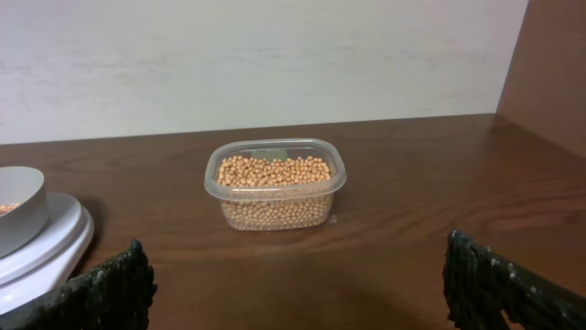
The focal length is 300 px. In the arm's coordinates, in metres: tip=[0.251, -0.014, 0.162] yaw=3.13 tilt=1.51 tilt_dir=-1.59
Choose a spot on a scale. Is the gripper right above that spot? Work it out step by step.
Scale: pixel (37, 267)
Where the gripper would land: below the picture
Offset right in the picture ≈ -0.244 m
Offset up in the picture ≈ 0.133 m
Picture right, in the arm's axes = (cos(yaw), sin(yaw)) = (cos(3.13), sin(3.13)) = (-1.000, 0.012)
Picture up, in the arm's axes = (-sin(yaw), cos(yaw)) = (-0.012, -1.000)
Move = offset right * picture right + offset up * picture up = -0.244 * (-1.000, 0.012) + 0.133 * (-0.012, -1.000) = (0.242, -0.136) m
Goal = tip + move = (0.251, -0.014) + (0.242, -0.136) = (0.493, -0.150) m
Distance to move = sqrt(0.242^2 + (-0.136)^2) = 0.278 m
Lined up (within 0.02 m)? 0.278 >= 0.02, so no
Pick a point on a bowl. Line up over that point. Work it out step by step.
Bowl: pixel (23, 221)
Where the gripper would land: below the picture
Offset right in the picture ≈ -0.255 m
Offset up in the picture ≈ 0.151 m
Picture right, in the arm's axes = (cos(yaw), sin(yaw)) = (cos(3.13), sin(3.13)) = (-1.000, 0.012)
Picture up, in the arm's axes = (-sin(yaw), cos(yaw)) = (-0.012, -1.000)
Move = offset right * picture right + offset up * picture up = -0.255 * (-1.000, 0.012) + 0.151 * (-0.012, -1.000) = (0.253, -0.154) m
Goal = tip + move = (0.251, -0.014) + (0.253, -0.154) = (0.504, -0.168) m
Distance to move = sqrt(0.253^2 + (-0.154)^2) = 0.296 m
Lined up before moving (within 0.02 m)? 0.296 >= 0.02, so no
